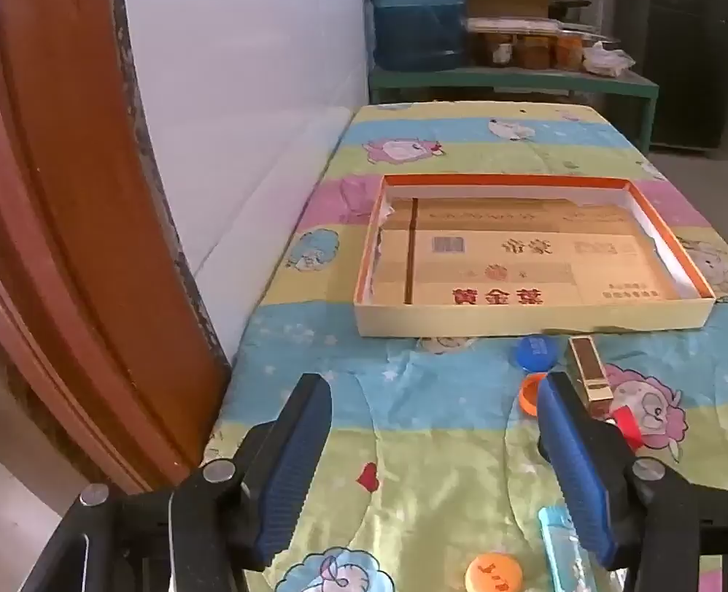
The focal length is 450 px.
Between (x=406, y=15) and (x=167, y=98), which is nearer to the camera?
(x=167, y=98)

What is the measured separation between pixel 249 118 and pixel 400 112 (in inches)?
19.90

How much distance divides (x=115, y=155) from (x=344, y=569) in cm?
25.5

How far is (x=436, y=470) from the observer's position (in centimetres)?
25.7

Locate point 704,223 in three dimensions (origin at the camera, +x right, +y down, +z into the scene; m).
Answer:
(0.410, -0.083, 0.425)

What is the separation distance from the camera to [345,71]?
0.775 metres

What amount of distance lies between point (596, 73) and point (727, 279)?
36.67 inches

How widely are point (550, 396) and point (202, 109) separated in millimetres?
301

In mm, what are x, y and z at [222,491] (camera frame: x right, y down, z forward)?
(-27, 36, 74)

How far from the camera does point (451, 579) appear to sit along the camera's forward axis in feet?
0.662

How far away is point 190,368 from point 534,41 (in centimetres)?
117.4

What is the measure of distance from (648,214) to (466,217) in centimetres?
20.4

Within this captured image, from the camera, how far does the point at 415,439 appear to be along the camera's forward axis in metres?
0.275

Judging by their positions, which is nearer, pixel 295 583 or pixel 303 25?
pixel 295 583

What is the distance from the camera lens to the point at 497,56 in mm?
1045

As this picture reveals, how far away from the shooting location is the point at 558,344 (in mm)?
317

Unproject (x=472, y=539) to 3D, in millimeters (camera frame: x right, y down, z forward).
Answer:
(55, 137, 218)

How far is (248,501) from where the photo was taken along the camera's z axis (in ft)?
0.244

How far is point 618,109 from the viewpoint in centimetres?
194.9

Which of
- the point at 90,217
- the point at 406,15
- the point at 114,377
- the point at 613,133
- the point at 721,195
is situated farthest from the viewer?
the point at 721,195

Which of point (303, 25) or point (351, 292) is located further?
point (303, 25)

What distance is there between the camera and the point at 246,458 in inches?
3.35

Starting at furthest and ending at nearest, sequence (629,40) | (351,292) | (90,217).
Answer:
(629,40)
(351,292)
(90,217)
